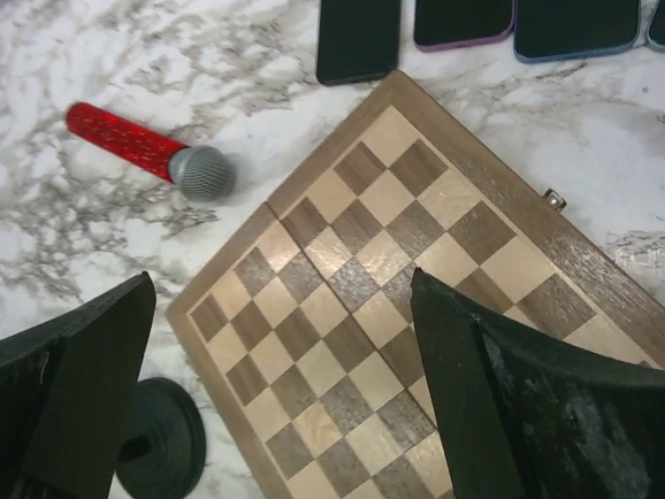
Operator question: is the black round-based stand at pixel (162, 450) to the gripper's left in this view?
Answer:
yes
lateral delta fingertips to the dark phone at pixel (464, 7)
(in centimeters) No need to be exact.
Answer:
13 cm to the right
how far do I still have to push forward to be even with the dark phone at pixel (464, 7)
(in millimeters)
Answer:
251 mm
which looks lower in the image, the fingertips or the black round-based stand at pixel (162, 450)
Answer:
the black round-based stand at pixel (162, 450)
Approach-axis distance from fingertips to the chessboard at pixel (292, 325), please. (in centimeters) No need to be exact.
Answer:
8 cm
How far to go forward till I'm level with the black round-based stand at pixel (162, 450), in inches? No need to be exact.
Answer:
1 in
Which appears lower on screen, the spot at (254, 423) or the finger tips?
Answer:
the spot at (254, 423)
